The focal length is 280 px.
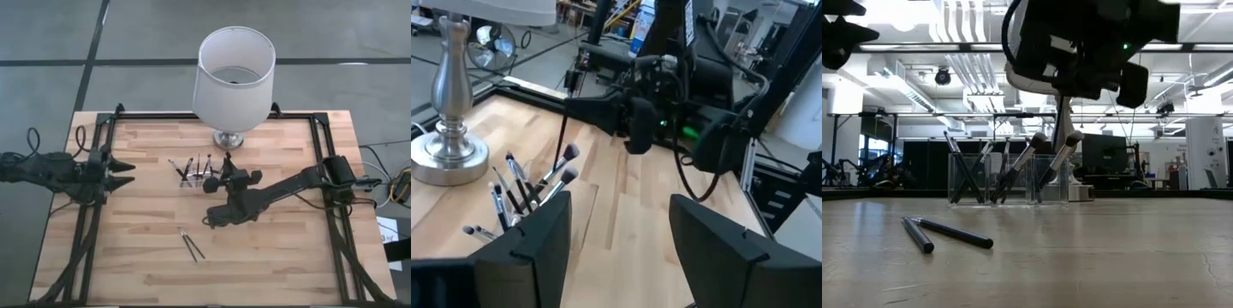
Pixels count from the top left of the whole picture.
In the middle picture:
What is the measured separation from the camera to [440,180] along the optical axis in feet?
1.364

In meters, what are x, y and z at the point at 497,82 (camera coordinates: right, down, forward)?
(-0.333, -0.200, 0.756)

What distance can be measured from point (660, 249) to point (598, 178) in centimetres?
17.8

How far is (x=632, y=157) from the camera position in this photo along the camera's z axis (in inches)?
25.00

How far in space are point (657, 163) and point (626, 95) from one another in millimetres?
333

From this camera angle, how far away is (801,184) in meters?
0.798

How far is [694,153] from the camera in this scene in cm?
31.3

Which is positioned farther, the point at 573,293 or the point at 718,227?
the point at 573,293

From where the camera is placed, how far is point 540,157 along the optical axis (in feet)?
1.782

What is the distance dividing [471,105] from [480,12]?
0.188m

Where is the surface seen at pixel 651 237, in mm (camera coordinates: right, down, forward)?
(55, 135, 451)

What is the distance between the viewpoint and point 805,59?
25.46 inches

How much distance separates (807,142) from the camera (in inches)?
135.62

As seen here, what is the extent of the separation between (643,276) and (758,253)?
0.355 m

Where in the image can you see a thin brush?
[560, 139]

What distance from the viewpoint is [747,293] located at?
2.47 inches

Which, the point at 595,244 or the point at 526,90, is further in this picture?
the point at 526,90

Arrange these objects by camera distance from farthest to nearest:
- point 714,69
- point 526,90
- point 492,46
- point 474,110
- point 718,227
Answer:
point 492,46, point 526,90, point 474,110, point 714,69, point 718,227
